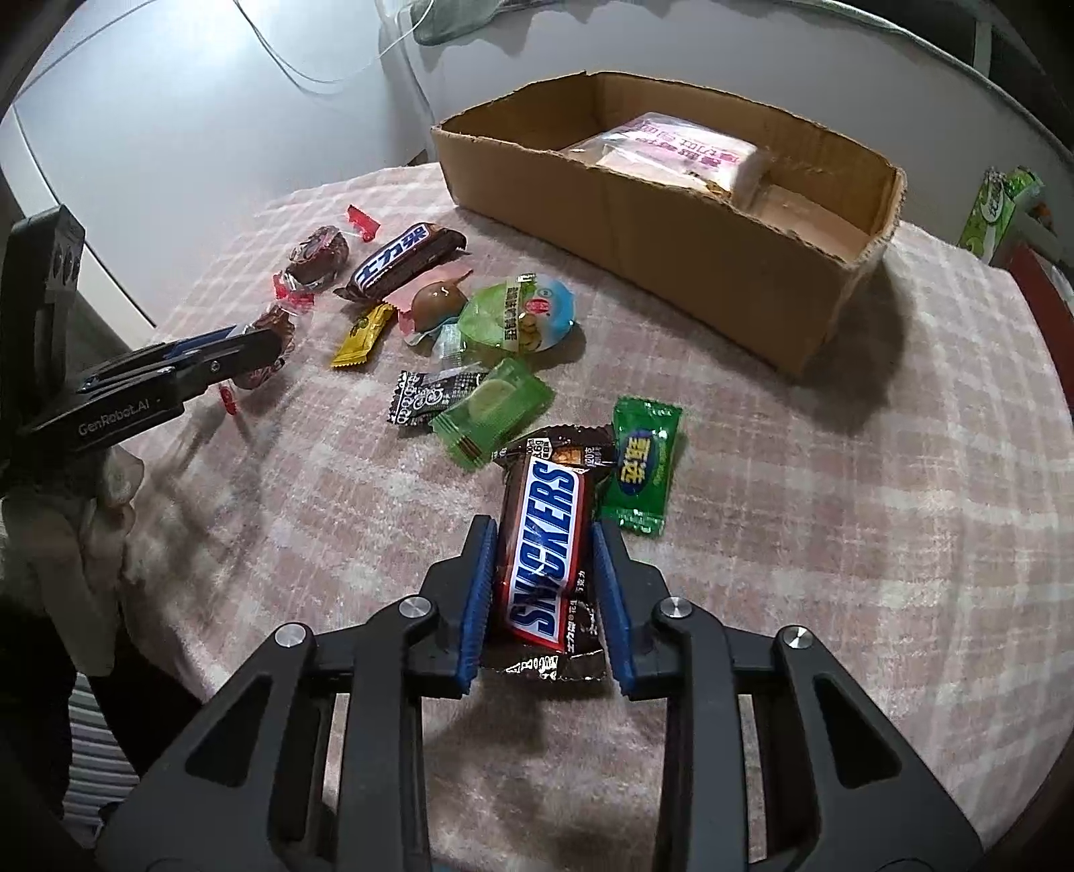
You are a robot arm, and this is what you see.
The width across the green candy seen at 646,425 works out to 0.018 m.
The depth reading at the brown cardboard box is 0.120 m.
